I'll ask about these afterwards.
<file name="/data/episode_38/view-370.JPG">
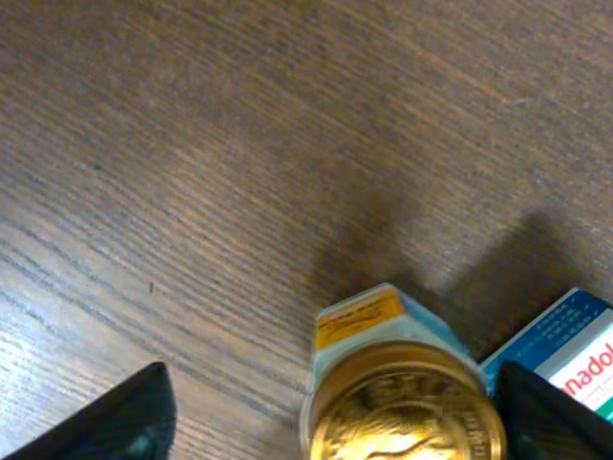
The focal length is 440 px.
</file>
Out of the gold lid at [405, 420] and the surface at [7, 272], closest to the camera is the gold lid at [405, 420].
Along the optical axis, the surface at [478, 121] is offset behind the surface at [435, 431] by 1.9in.
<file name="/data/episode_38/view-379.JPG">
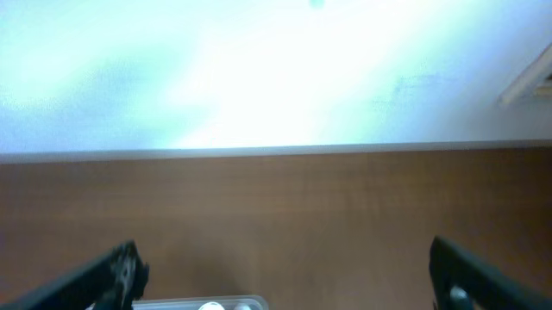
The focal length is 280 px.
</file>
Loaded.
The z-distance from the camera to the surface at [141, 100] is 19.1in.
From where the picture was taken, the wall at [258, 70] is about 17.3in away.
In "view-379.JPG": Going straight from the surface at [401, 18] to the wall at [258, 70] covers 8.4in.
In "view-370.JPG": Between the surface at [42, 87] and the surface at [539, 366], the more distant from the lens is the surface at [42, 87].
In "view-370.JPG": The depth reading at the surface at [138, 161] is 5.3in.
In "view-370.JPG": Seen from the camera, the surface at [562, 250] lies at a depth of 5.1in.
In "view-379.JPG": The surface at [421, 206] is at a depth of 21.0in.
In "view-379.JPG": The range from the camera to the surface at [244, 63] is 16.9in.
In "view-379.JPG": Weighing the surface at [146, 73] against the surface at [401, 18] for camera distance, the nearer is the surface at [401, 18].
